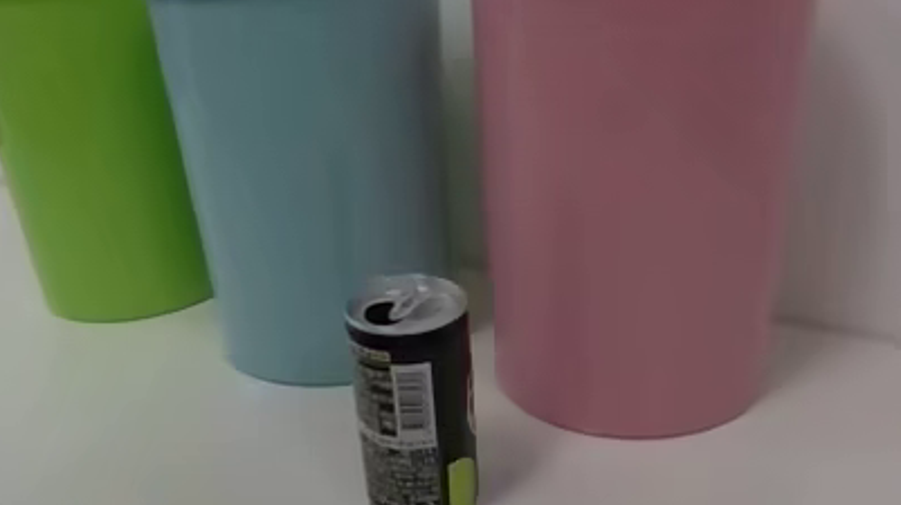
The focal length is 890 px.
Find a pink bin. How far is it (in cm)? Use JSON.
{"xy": [639, 142], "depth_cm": 37.1}
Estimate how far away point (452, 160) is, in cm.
61.1
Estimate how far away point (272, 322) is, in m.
0.505
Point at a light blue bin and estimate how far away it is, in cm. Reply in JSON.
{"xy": [308, 126], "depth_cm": 44.2}
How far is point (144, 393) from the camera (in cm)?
52.6
